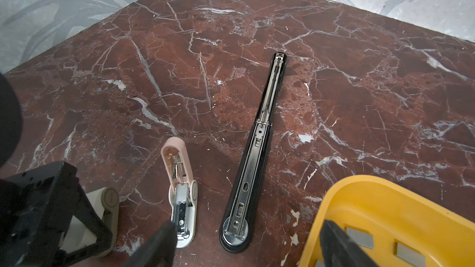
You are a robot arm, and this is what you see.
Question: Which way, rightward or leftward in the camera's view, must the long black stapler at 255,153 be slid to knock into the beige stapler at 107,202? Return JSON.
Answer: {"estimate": "leftward"}

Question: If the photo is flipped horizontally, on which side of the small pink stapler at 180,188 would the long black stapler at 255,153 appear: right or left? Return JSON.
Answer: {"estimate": "left"}

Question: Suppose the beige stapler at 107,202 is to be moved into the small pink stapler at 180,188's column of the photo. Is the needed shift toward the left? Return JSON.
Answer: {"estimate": "no"}

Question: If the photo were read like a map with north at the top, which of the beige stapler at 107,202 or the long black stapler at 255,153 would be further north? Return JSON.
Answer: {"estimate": "the long black stapler"}

